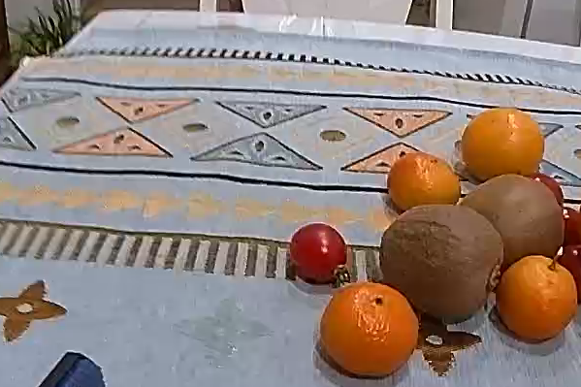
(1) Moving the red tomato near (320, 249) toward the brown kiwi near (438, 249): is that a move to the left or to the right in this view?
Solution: right
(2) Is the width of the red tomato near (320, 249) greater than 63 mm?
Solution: no
